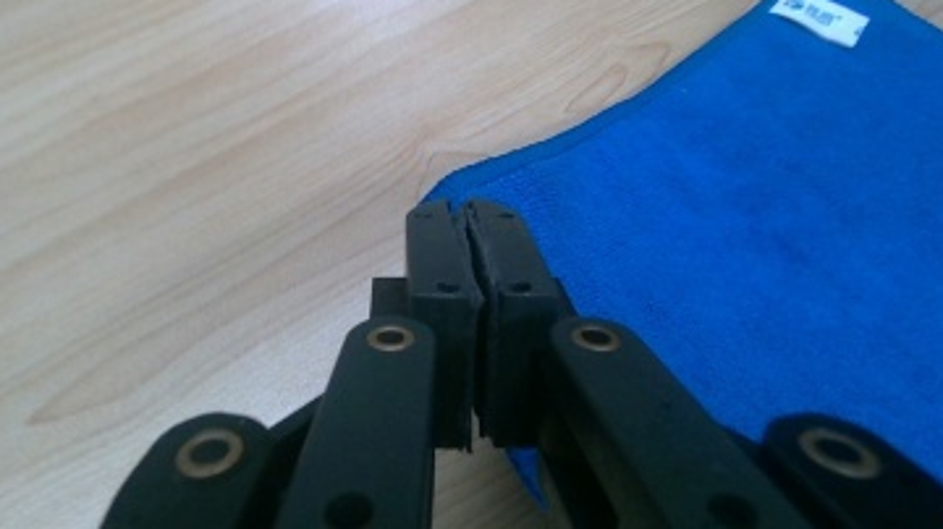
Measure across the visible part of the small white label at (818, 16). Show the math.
Real size ≈ 3.5 cm
Edge pixels: (781, 0), (860, 34)
Apparent size = sqrt((860 - 781)^2 + (34 - 0)^2) = 86 px
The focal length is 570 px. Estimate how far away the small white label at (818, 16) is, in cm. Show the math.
Distance = focal length * real size / apparent size = 570 * 3.5 / 86 = 23.2 cm
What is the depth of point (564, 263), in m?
0.182
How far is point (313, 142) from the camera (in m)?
0.198
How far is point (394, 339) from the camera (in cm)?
7.6
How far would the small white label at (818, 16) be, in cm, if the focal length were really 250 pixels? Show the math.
Distance = focal length * real size / apparent size = 250 * 3.5 / 86 = 10.2 cm
